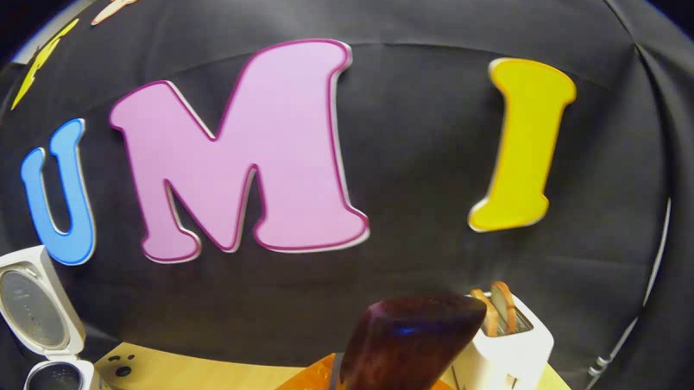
- I want to know how far the spot at pixel [305, 153] is from the camera. Answer in meters. Leave out the unit.
= 0.323
- distance camera the spot at pixel [328, 224]
Answer in meters. Leave out the unit.
= 0.349
- I'd like the distance from the camera to the spot at pixel [353, 176]. Answer in meters. Leave out the unit.
= 0.338
- The spot at pixel [413, 35] or the spot at pixel [167, 225], farther from camera?
= spot at pixel [167, 225]
- Is the gap between the camera and the spot at pixel [228, 292] smaller than 0.17 metres? Reply YES or NO.
= NO.
- Would you say the spot at pixel [280, 208] lies more than 0.5 metres from where the camera is? Reply YES or NO.
= NO.
- How far apart, point to point, are the spot at pixel [413, 35] and the spot at pixel [305, 153] (meters)? Leave out the unit.
= 0.220
- How far is the spot at pixel [228, 292] to the spot at pixel [280, 208] (meters)? Leave out the unit.
= 0.192
